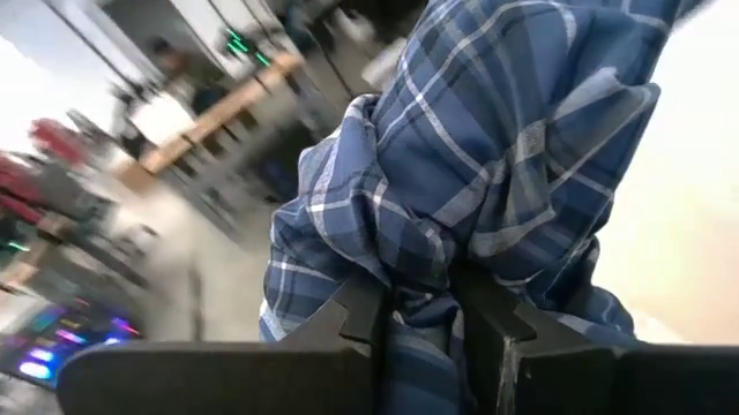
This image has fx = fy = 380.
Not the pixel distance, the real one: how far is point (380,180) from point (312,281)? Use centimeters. Somewhere around 3.4 centimetres.
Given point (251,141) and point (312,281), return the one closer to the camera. Point (312,281).
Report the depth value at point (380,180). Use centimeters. Maybe 8.9 centimetres.
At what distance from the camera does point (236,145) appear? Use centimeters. It's about 305.4 centimetres away.
